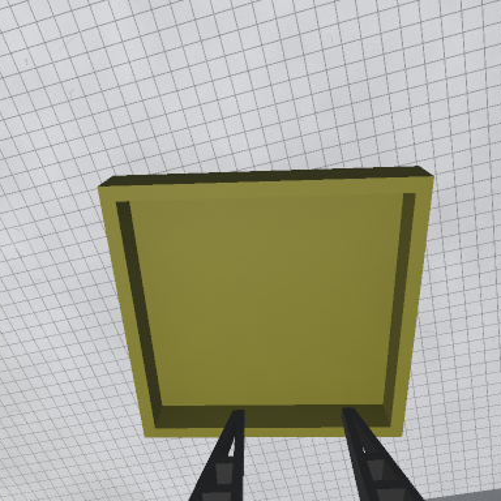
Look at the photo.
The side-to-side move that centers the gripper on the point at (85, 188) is 10 cm left.
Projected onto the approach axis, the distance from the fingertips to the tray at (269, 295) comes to 10 cm.
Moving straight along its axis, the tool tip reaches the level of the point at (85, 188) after 10 cm.
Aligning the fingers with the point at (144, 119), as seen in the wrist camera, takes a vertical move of 9 cm up.
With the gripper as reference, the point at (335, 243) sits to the right.
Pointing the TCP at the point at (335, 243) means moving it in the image up.
